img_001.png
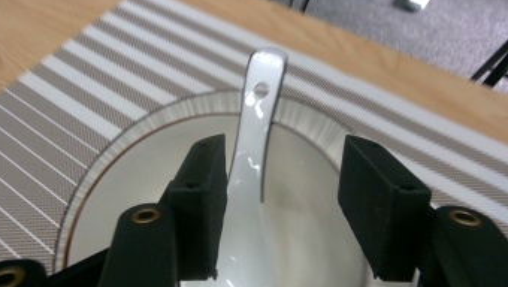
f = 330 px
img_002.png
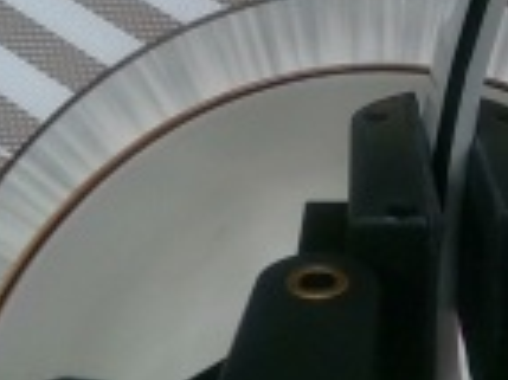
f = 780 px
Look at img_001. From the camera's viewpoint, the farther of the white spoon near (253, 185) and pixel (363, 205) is the white spoon near (253, 185).
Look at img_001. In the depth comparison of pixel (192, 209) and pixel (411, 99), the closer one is pixel (192, 209).
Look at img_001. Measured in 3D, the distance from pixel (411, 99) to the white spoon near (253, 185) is 6 in.
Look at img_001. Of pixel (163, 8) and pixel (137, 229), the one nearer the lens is pixel (137, 229).
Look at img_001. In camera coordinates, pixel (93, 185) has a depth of 5 in.
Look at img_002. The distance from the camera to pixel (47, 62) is 9 in.
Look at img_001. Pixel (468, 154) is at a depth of 9 in.
